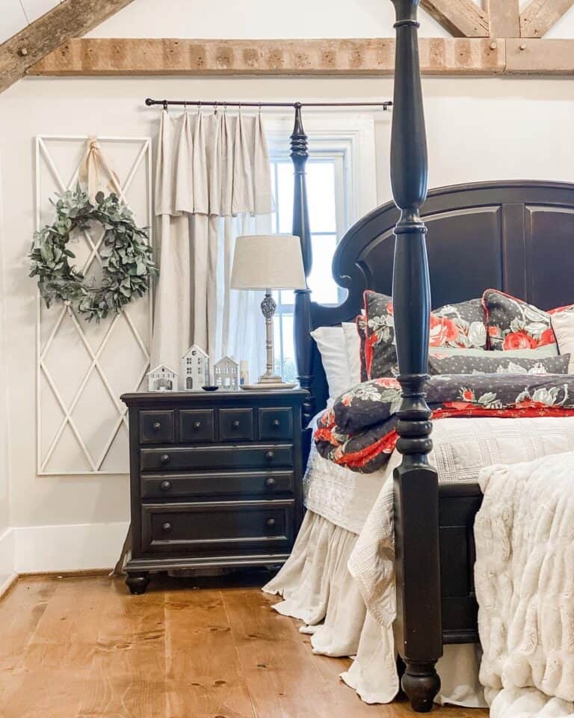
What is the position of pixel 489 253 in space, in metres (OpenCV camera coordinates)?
(0.98, -0.51, 4.27)

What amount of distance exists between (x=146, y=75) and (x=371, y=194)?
4.17ft

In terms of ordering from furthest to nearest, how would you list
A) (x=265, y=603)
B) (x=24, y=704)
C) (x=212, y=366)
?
(x=212, y=366), (x=265, y=603), (x=24, y=704)

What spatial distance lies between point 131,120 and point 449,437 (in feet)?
8.83

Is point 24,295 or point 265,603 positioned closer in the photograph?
point 265,603

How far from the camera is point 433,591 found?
2.24 metres

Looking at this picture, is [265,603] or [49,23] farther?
[49,23]

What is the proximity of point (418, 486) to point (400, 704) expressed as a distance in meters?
0.58

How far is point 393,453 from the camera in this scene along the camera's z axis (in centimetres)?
267

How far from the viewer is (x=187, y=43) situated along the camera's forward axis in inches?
172

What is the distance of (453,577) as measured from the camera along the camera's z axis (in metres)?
2.29

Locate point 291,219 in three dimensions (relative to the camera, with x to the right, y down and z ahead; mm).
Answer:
(21, -728, 4586)

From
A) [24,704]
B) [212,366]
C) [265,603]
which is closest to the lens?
[24,704]

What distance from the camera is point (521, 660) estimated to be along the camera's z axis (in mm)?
1980

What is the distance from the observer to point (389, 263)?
4262 mm

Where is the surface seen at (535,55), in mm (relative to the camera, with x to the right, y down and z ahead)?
(1280, -1562, 4523)

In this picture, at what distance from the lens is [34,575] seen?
421 cm

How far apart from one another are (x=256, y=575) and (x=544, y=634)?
2.25 meters

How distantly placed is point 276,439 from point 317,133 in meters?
1.64

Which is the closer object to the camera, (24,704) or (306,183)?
(24,704)

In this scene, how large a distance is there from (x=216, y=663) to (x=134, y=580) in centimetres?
111

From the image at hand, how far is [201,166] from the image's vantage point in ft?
14.1

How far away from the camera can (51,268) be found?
4164 millimetres
